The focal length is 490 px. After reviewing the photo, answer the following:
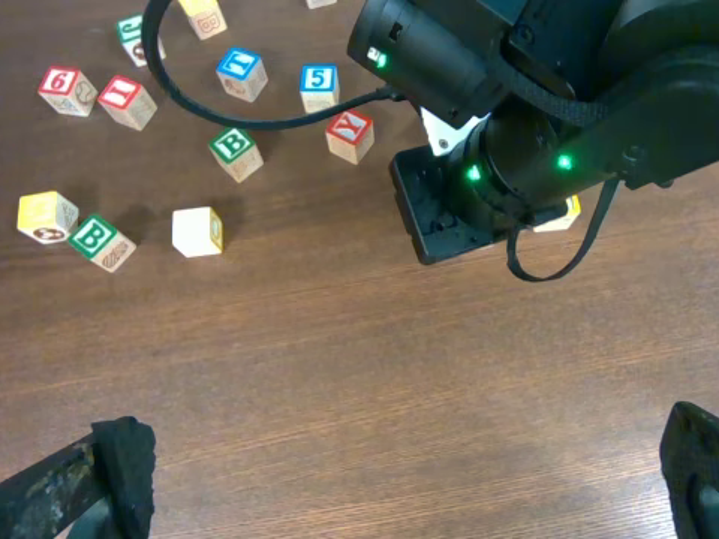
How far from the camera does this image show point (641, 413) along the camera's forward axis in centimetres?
34.3

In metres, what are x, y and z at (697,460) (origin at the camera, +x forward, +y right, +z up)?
(0.077, 0.057, -0.032)

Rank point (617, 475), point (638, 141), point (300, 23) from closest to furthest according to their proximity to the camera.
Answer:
point (638, 141), point (617, 475), point (300, 23)

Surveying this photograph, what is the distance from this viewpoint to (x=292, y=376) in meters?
0.37

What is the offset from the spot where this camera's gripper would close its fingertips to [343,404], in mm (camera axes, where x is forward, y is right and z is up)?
(269, -17, -67)

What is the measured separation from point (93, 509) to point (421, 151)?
0.24 m

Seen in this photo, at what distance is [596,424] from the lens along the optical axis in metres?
0.34

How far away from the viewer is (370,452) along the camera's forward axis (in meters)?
0.35

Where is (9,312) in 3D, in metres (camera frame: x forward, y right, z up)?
(0.410, -0.281, -0.034)

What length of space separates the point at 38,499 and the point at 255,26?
1.680 feet

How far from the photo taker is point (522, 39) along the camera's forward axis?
0.17 metres

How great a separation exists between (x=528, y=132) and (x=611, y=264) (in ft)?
0.77

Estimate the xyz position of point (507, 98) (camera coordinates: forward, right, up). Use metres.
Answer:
(0.197, 0.061, 0.071)

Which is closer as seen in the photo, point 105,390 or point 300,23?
point 105,390

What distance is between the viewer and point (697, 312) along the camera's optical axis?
14.32 inches

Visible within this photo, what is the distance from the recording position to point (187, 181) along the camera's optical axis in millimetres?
439

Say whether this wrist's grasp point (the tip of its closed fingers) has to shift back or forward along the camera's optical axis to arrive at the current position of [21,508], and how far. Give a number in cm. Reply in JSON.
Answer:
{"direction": "back", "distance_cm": 2.7}

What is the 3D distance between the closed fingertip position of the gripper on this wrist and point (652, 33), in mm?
133

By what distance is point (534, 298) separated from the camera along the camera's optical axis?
37.9cm

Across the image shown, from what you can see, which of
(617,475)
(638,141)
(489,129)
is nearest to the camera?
(638,141)

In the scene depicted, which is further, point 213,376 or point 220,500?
point 213,376

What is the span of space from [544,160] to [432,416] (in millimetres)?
221

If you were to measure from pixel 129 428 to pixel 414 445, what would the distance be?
29.0 centimetres

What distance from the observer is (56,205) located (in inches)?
15.97

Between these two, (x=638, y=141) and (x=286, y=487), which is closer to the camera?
(x=638, y=141)

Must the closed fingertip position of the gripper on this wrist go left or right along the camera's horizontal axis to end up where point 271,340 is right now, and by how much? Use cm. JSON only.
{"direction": "left", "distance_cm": 7.3}

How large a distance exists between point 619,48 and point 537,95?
1.33 inches
